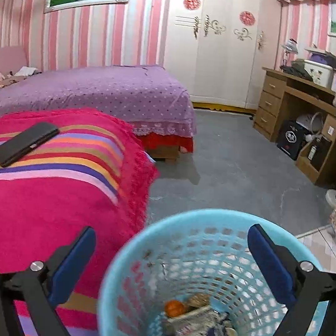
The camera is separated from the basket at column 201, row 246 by 10 in.
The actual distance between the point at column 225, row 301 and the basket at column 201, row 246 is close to 7 in.
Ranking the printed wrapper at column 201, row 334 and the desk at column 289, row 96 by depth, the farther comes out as the desk.
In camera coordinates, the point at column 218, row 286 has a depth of 12 in.
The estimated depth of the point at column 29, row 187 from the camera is 9 in.
